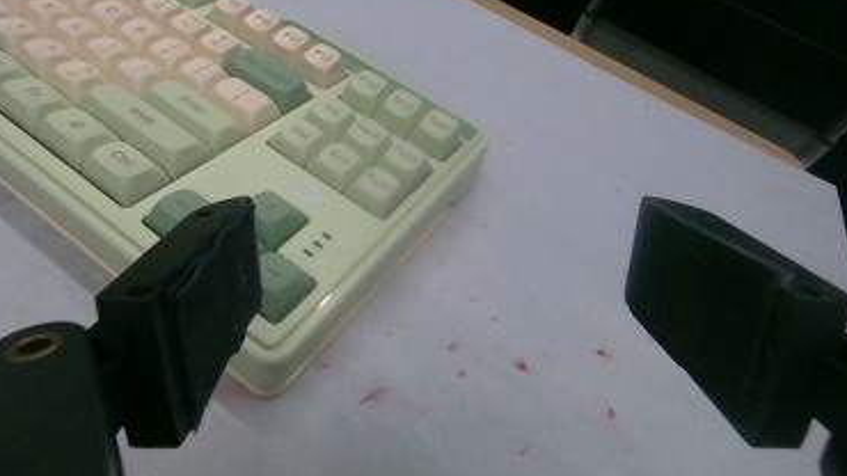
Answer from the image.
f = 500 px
**Question:** Do you know how wide the Ctrl key at x=120, y=170 is, in mm?
**Answer:** 16 millimeters

**Question:** how far between the Ctrl key at x=120, y=170 and the keyboard at x=140, y=97
[mm]
**Answer:** 47 millimeters

**Question:** Which has more distance from the camera: the keyboard or the Ctrl key at x=120, y=170?
**Answer:** the keyboard

**Question:** What length does the Ctrl key at x=120, y=170 have, in mm?
**Answer:** 23 millimeters

